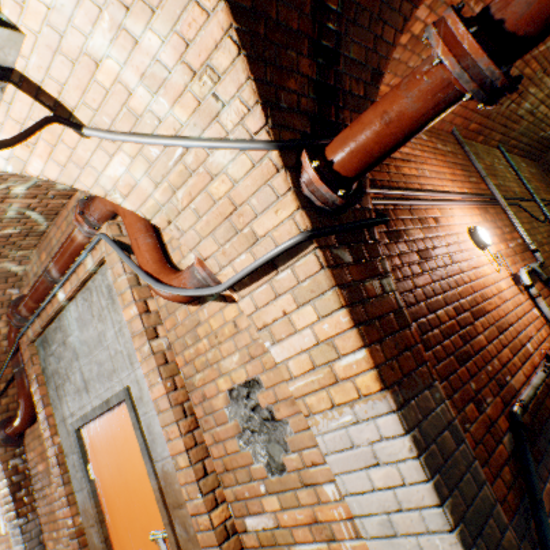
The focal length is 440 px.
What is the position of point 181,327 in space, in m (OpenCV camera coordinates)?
(-0.67, 0.36, 3.08)

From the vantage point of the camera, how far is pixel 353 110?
7.80 feet

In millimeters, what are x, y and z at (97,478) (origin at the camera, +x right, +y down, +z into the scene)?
(-1631, 1837, 4057)

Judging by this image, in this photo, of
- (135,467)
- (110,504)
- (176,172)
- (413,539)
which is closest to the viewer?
(413,539)

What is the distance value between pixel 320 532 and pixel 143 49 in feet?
8.50

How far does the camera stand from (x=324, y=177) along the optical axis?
6.26 ft

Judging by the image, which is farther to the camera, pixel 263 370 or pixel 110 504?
pixel 110 504

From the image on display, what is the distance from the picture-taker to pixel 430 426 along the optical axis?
200 cm

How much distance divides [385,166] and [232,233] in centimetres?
209

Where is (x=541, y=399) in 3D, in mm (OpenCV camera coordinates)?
(2017, 930, 3533)

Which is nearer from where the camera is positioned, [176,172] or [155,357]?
[176,172]

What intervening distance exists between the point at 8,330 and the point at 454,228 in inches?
192

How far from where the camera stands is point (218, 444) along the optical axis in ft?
9.71

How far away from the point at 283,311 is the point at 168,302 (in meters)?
1.32

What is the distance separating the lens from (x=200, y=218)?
7.30ft

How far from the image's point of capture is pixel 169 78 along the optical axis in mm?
1862

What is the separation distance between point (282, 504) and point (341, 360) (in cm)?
118

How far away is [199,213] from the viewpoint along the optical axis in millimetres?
2216

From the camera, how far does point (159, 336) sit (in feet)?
10.4

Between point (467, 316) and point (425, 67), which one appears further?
point (467, 316)

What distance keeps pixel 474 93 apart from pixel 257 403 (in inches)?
78.2

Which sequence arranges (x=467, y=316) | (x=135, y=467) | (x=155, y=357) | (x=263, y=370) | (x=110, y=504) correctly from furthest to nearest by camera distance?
1. (x=110, y=504)
2. (x=135, y=467)
3. (x=467, y=316)
4. (x=155, y=357)
5. (x=263, y=370)

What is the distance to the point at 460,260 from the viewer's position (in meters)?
3.84
